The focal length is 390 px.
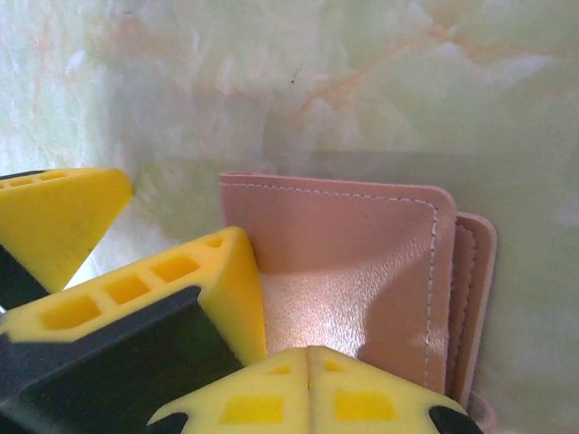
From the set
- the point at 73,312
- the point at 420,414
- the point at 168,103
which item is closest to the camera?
the point at 420,414

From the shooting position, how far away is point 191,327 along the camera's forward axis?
82 millimetres

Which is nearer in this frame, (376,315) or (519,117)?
(519,117)

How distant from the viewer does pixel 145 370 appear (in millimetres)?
76

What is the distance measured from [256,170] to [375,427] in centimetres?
8.5

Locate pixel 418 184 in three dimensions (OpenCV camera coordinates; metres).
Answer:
(0.030, -0.008, 0.089)

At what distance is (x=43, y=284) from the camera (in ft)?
0.568

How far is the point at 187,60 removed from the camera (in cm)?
14.0

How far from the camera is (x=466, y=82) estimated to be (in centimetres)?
7.7

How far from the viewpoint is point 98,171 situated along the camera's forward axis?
17.8cm

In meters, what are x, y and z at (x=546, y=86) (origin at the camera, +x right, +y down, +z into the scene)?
(0.046, -0.024, 0.068)

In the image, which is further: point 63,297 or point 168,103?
point 168,103

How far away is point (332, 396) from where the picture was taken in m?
0.069

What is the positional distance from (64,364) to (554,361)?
3.59 inches

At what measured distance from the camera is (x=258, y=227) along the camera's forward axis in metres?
0.115

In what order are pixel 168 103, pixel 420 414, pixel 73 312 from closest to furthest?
pixel 420 414
pixel 73 312
pixel 168 103

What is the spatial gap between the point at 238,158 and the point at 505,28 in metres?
0.084

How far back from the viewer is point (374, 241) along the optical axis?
0.297 ft

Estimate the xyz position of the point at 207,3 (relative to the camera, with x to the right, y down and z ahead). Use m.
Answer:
(-0.027, -0.070, 0.126)

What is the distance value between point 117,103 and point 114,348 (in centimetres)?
14.5

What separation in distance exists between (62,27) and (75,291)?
18.7cm

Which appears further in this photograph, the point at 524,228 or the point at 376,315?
the point at 376,315
